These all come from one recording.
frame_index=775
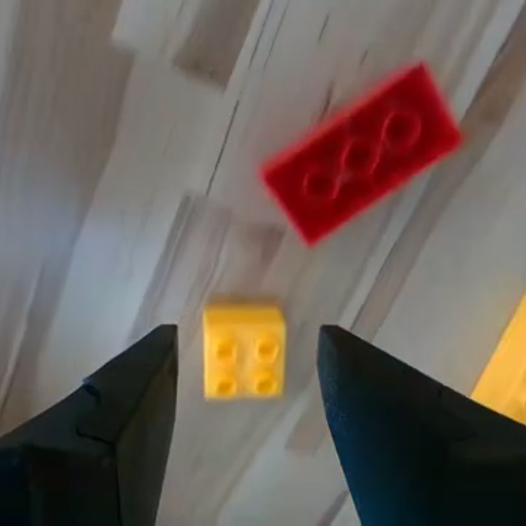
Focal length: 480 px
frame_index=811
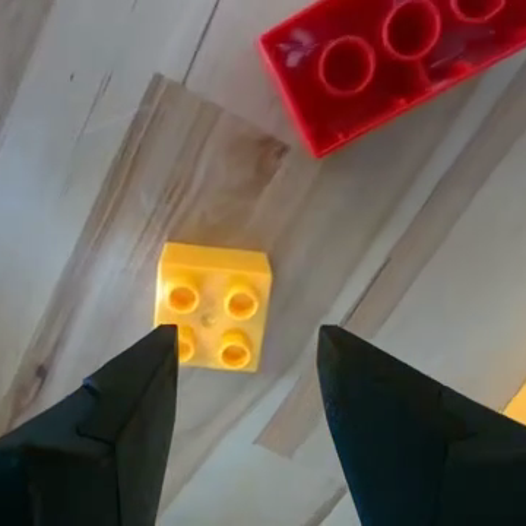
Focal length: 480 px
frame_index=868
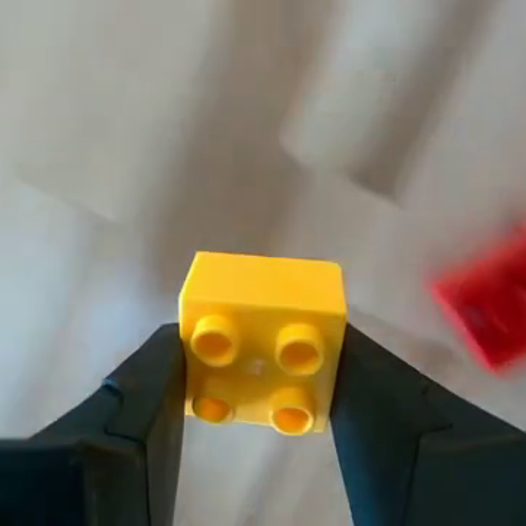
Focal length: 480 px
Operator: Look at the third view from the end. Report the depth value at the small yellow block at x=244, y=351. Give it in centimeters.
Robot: about 18.7 cm
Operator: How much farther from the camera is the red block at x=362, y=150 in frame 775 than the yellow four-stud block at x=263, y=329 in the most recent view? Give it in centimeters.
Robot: 7.7 cm
